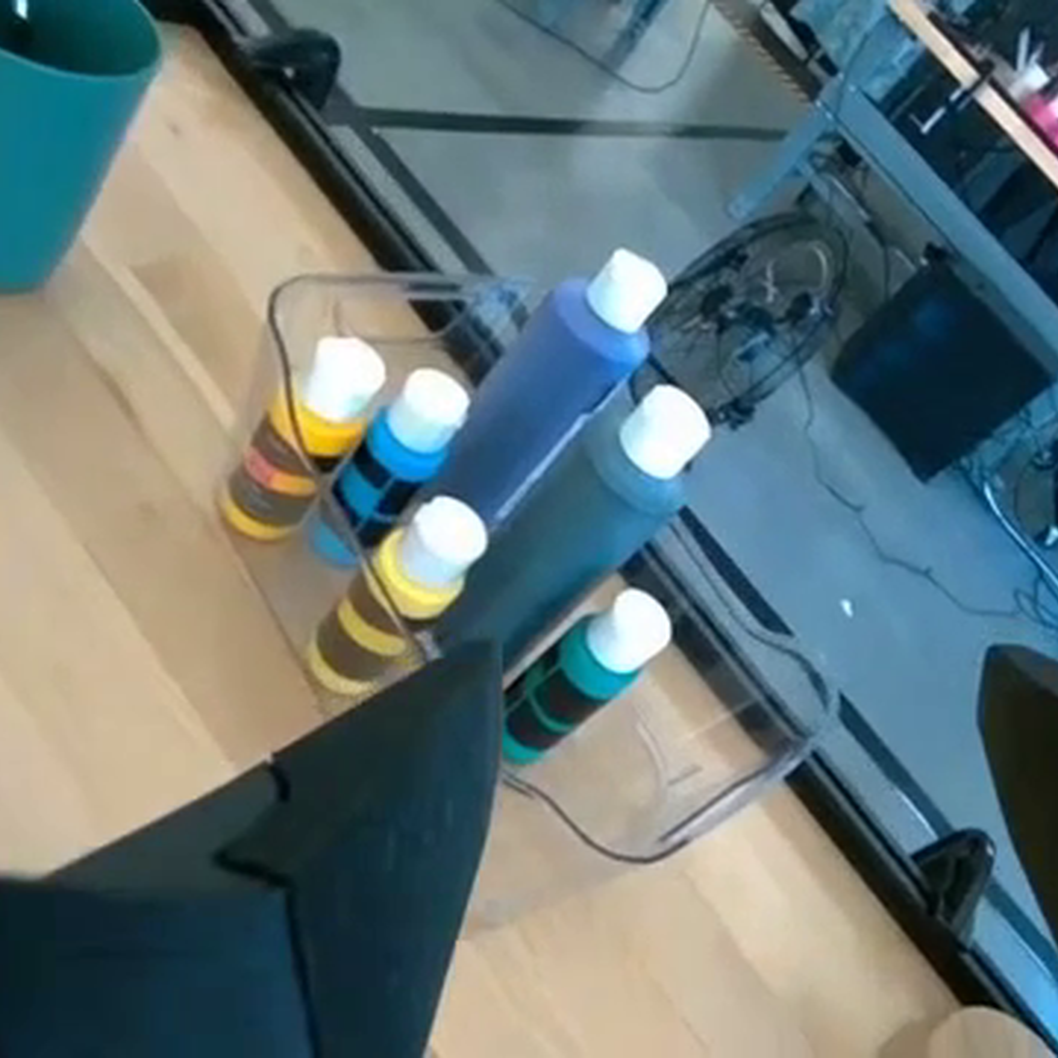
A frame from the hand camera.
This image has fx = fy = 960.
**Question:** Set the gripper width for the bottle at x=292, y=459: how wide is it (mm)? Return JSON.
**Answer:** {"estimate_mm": 31}

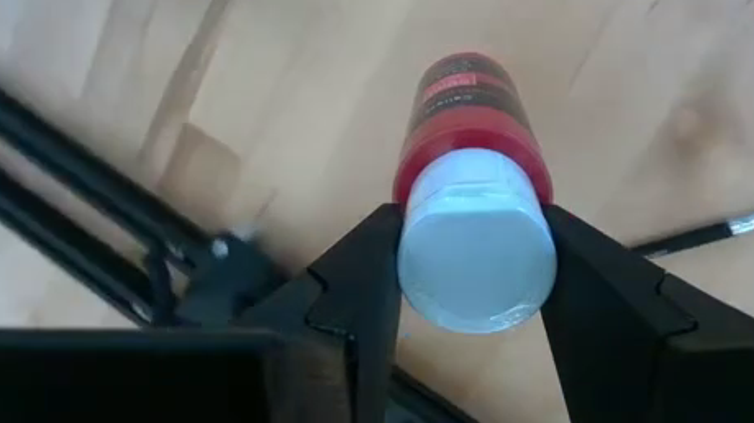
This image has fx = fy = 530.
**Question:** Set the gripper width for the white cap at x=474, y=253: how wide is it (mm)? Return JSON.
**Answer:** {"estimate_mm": 25}

